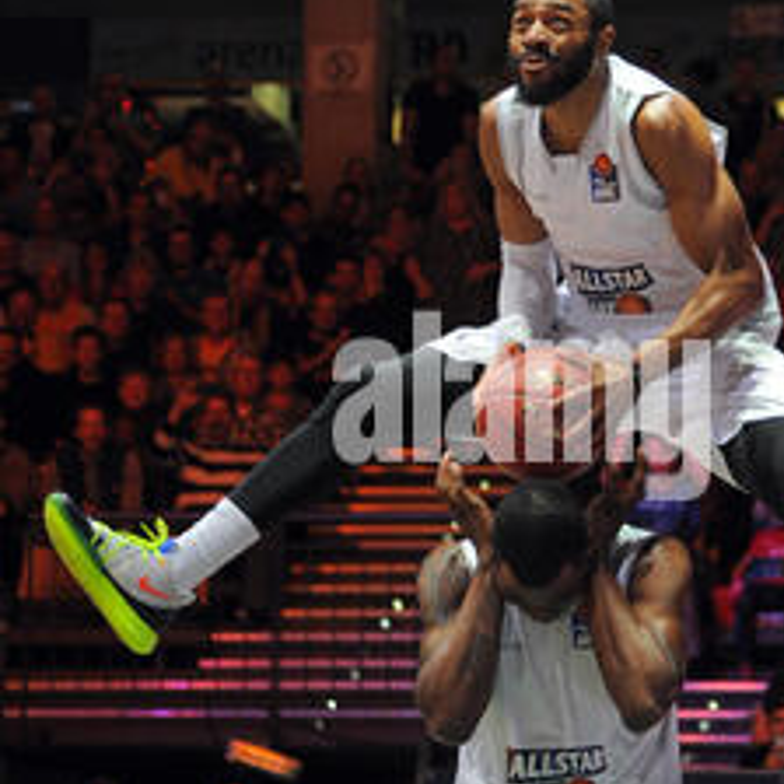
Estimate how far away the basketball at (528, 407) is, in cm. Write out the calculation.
Endpoints: (473, 407), (599, 407)
True span ≈ 28.4 cm
Span in pixels = 599 - 473 = 126 px
Focal length ≈ 2940 px
Distance from the camera = focal length × true span / span in pixels = 2940 × 28.4 / 126 = 662.7 cm
